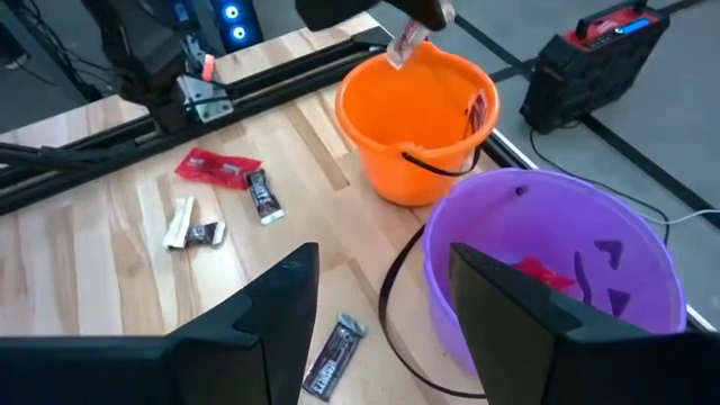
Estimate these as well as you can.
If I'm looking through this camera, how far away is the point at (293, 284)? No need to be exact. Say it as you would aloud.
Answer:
eight centimetres
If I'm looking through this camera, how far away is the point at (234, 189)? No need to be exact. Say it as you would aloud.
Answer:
fifty centimetres
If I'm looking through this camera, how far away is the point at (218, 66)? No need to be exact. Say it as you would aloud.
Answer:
sixty-six centimetres
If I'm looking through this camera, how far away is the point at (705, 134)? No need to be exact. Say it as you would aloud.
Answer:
one hundred fifty-eight centimetres
